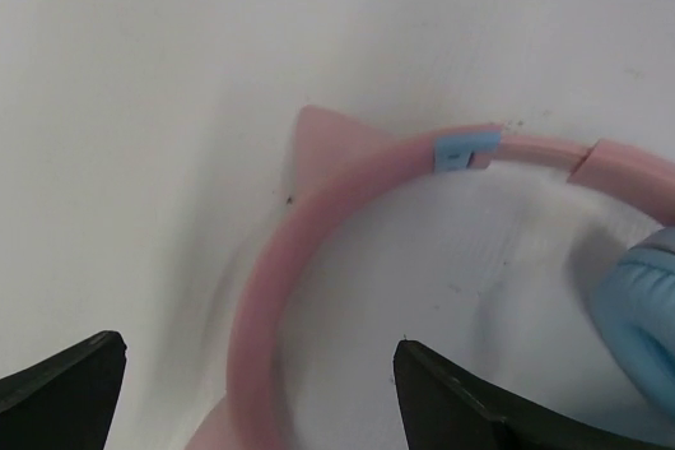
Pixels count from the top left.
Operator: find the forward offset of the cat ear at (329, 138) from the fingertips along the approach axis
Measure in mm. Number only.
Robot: 105
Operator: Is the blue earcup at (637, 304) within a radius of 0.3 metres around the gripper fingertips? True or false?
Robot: True.
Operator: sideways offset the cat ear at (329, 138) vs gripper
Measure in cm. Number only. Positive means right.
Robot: 2.8
